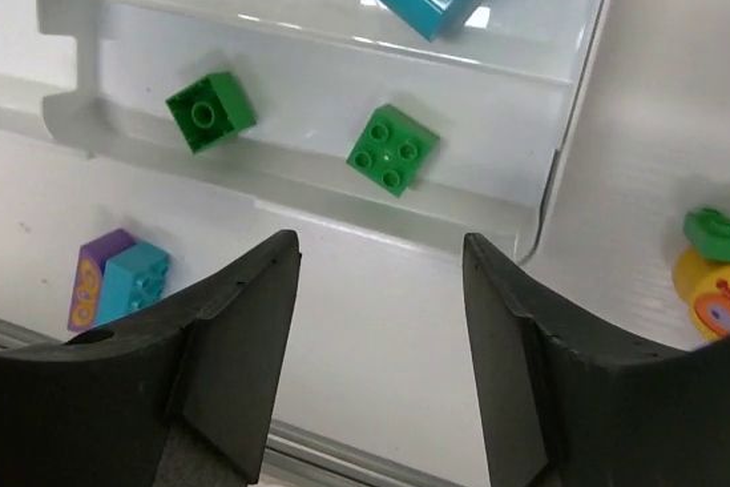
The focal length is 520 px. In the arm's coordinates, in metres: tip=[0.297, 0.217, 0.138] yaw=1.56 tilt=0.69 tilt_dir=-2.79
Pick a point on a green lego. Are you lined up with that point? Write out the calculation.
Green lego: pixel (394, 147)
Spot straight below the gripper: (456, 162)
Offset right in the image ≈ -0.026 m
Offset up in the image ≈ 0.010 m
Image right, in the arm's axes = (cos(yaw), sin(yaw)) = (cos(1.56), sin(1.56)) = (0.011, 1.000)
Image up, in the arm's axes = (-sin(yaw), cos(yaw)) = (-1.000, 0.011)
Move = offset right × image right + offset up × image up = -0.026 × (0.011, 1.000) + 0.010 × (-1.000, 0.011) = (-0.010, -0.026) m
Goal = tip + move = (0.297, 0.217) + (-0.010, -0.026) = (0.287, 0.191) m
Length of the move = √((-0.010)² + (-0.026)²) = 0.028 m
Lined up (within 0.02 m)? 0.028 ≥ 0.02, so no
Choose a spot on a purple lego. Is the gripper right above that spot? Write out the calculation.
Purple lego: pixel (96, 253)
Spot straight below the gripper: (456, 162)
Offset right in the image ≈ -0.209 m
Offset up in the image ≈ -0.062 m
Image right, in the arm's axes = (cos(yaw), sin(yaw)) = (cos(1.56), sin(1.56)) = (0.011, 1.000)
Image up, in the arm's axes = (-sin(yaw), cos(yaw)) = (-1.000, 0.011)
Move = offset right × image right + offset up × image up = -0.209 × (0.011, 1.000) + (-0.062) × (-1.000, 0.011) = (0.060, -0.210) m
Goal = tip + move = (0.297, 0.217) + (0.060, -0.210) = (0.357, 0.007) m
Length of the move = √(0.060² + (-0.210)²) = 0.218 m
Lined up (within 0.02 m)? 0.218 ≥ 0.02, so no
